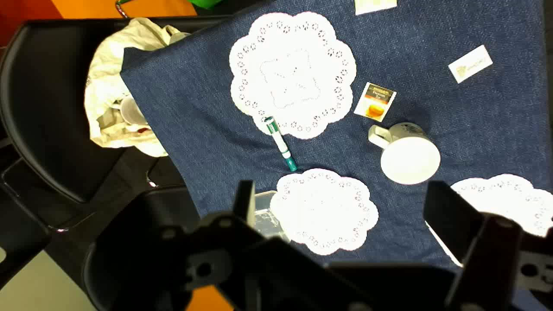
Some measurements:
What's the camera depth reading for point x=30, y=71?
68 cm
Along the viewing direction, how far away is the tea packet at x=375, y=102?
60 cm
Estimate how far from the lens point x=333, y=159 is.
68 cm
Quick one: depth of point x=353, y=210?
74 cm
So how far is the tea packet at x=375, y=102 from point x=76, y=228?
223 cm
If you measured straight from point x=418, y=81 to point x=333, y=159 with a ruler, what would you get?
23 cm
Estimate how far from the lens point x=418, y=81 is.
57 cm
